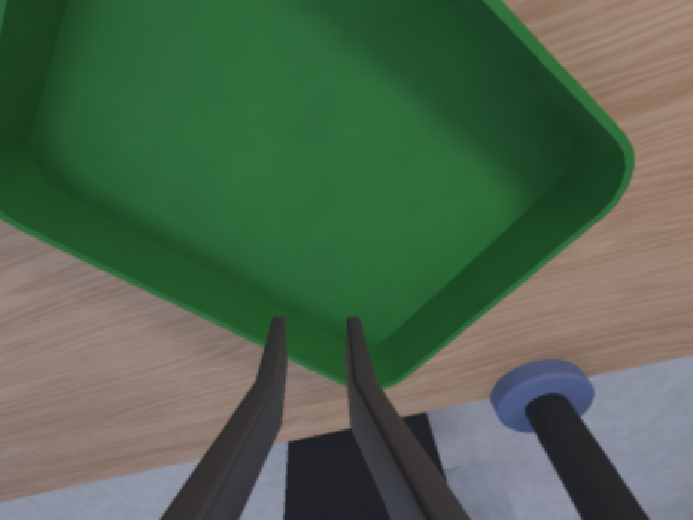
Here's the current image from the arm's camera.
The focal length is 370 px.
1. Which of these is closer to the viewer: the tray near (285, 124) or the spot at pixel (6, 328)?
The tray near (285, 124).
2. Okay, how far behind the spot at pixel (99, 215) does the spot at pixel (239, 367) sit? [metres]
Roughly 0.097 m.
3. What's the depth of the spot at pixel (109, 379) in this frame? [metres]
Roughly 0.342 m.
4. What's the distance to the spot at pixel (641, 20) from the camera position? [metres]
Roughly 0.227 m.
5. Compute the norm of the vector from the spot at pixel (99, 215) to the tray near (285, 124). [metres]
Roughly 0.146 m.
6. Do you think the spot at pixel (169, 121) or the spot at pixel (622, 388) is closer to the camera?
The spot at pixel (169, 121).
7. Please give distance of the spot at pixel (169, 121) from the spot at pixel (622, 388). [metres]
Roughly 2.005 m.
